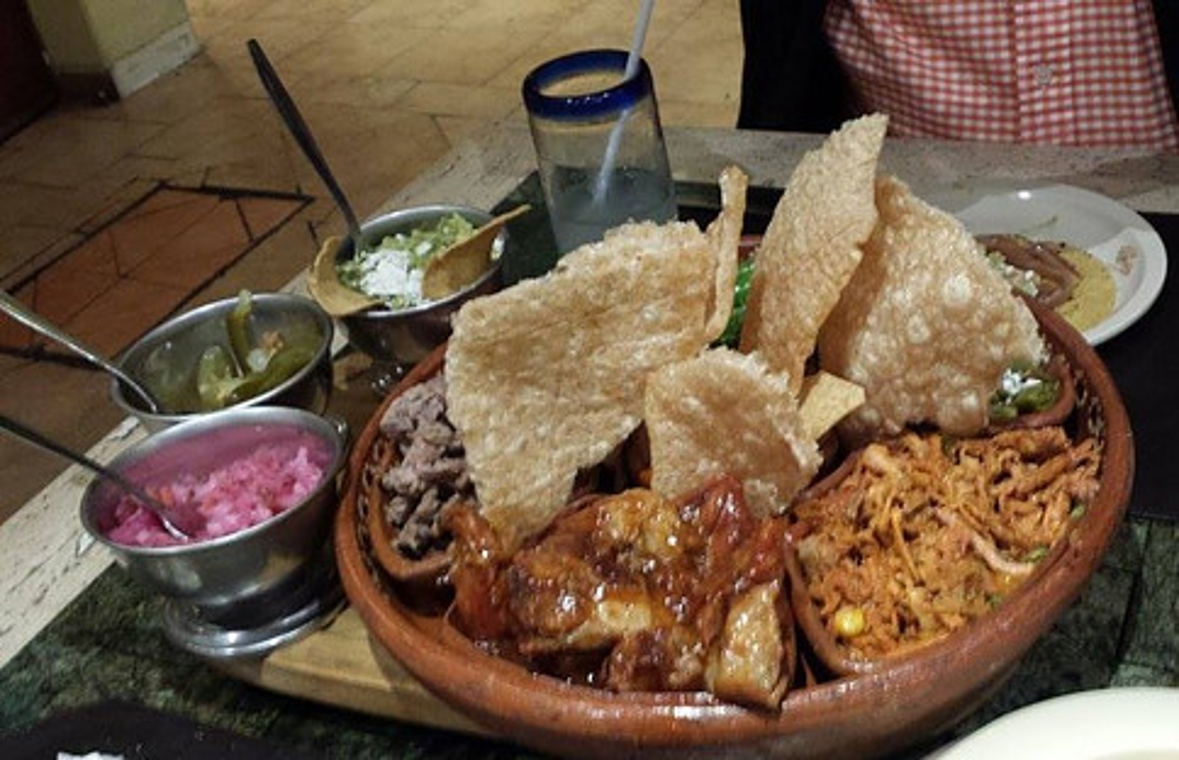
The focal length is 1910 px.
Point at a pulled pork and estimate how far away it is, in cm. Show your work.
Pixel: (936, 532)
Edges: (812, 598), (1097, 449)
Size in pixels = sqrt((1097 - 812)^2 + (598 - 449)^2) = 322 px
Physical size ≈ 13.8 cm
Distance = focal length * physical size / size in pixels = 1910 * 13.8 / 322 = 81.9 cm
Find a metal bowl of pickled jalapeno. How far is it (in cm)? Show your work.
Pixel: (232, 359)
Edges: (110, 386), (330, 339)
Size in pixels = sqrt((330 - 110)^2 + (386 - 339)^2) = 225 px
Physical size ≈ 12.3 cm
Distance = focal length * physical size / size in pixels = 1910 * 12.3 / 225 = 104.4 cm
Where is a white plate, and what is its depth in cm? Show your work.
Pixel: (1075, 230)
Edges: (936, 191), (1163, 278)
Size in pixels = sqrt((1163 - 936)^2 + (278 - 191)^2) = 243 px
Physical size ≈ 14.3 cm
Distance = focal length * physical size / size in pixels = 1910 * 14.3 / 243 = 112.4 cm
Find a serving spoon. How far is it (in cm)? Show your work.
Pixel: (305, 140)
Edges: (249, 42), (366, 249)
Size in pixels = sqrt((366 - 249)^2 + (249 - 42)^2) = 238 px
Physical size ≈ 13.3 cm
Distance = focal length * physical size / size in pixels = 1910 * 13.3 / 238 = 106.7 cm
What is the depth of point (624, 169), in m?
1.13
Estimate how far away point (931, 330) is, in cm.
84.9
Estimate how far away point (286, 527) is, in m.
0.87
